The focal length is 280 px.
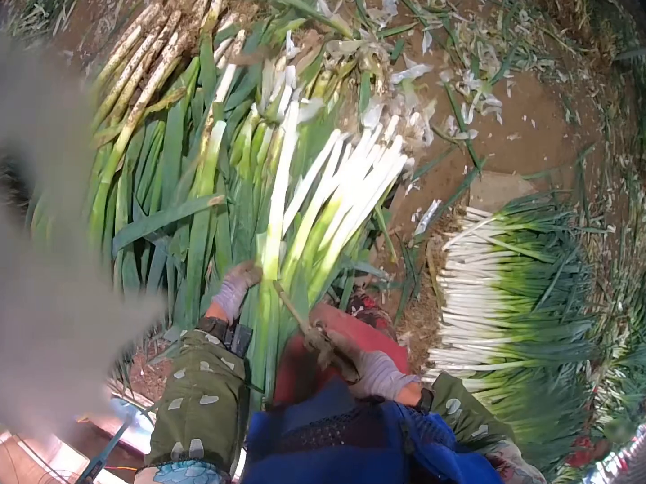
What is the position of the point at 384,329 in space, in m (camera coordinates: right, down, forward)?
(0.180, 0.250, 0.756)

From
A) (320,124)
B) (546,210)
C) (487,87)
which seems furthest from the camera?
(546,210)

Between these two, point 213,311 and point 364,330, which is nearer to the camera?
point 213,311

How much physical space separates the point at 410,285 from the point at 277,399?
94.5 cm

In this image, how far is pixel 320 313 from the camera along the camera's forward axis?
65.2 centimetres

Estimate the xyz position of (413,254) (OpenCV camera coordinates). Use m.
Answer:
(0.409, 0.059, 1.207)

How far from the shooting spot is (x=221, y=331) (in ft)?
1.341

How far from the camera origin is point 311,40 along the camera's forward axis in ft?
1.721

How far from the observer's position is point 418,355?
3.494 feet

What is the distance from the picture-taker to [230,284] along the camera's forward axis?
17.96 inches

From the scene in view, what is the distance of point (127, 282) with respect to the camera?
45.7cm

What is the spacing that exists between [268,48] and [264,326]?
56.8 cm

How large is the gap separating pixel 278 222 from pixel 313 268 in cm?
12.4

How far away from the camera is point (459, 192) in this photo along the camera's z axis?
1.159 m

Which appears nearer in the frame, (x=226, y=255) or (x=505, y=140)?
(x=226, y=255)

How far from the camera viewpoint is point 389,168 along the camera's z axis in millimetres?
626

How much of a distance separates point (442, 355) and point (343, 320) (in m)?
0.661

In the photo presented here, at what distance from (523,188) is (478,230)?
1.375 ft

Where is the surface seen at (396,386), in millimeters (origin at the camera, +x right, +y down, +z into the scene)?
(114, 216, 363)

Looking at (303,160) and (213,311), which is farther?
(303,160)

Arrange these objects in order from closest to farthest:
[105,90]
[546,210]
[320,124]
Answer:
1. [105,90]
2. [320,124]
3. [546,210]

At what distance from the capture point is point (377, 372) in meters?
0.390

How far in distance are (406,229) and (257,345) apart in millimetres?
885
